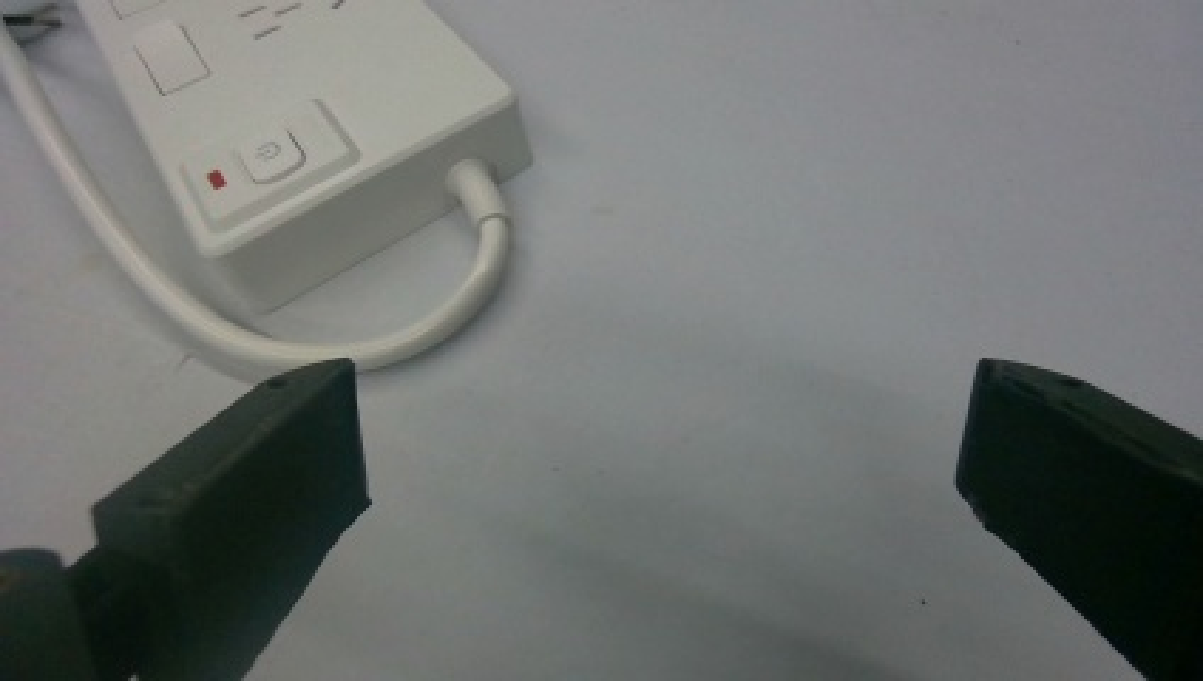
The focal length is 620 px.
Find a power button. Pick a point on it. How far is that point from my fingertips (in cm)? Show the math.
Where the fingertips would meet: pixel (649, 376), depth ≈ 11.2 cm
Power button: pixel (268, 151), depth ≈ 14.9 cm
Forward = object depth − fingertip depth = 14.9 − 11.2 = 3.7 cm
Right of the fingertips ≈ -9.0 cm
Down from the fingertips ≈ -5.2 cm
Straight-line distance = √(forward² + right² + down²) = √(3.7² + (-9.0)² + (-5.2)²) = 11.0 cm
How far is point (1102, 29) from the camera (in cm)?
20.0
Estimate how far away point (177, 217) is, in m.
0.177
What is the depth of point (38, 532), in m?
0.133
